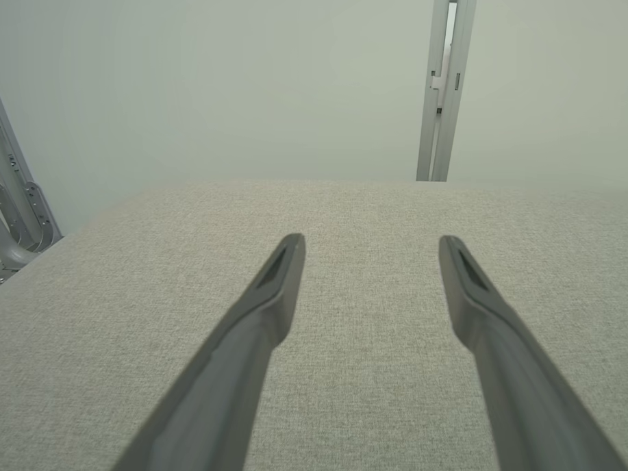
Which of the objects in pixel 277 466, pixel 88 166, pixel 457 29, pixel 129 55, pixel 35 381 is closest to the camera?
pixel 277 466

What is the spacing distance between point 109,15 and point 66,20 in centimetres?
10.0

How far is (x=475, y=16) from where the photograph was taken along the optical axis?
61.7cm

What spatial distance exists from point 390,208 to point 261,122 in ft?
1.646

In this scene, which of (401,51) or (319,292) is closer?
(319,292)

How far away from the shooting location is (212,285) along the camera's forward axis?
0.310 m

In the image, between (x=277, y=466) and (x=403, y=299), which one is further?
(x=403, y=299)

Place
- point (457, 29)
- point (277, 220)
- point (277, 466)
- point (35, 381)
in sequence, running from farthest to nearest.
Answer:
1. point (457, 29)
2. point (277, 220)
3. point (35, 381)
4. point (277, 466)

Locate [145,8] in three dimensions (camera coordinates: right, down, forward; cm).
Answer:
(-34.3, -46.5, 70.5)

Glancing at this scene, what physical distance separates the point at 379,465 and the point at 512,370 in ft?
0.523

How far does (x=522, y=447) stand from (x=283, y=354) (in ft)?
0.673

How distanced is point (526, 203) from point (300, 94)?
0.538m

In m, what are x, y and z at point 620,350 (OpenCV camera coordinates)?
(0.225, 0.086, 0.214)

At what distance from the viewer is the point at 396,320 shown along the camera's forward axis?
0.258m

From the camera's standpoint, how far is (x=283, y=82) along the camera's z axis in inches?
29.36

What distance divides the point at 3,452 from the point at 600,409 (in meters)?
0.363

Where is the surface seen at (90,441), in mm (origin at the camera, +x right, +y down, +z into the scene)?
(-130, 121, 210)

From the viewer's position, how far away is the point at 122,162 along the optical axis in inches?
35.25

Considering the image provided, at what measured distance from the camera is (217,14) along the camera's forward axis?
0.692 meters

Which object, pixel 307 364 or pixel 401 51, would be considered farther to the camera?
pixel 401 51

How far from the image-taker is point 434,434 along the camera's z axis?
7.53 inches

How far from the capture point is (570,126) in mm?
696

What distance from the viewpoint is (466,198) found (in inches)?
17.14
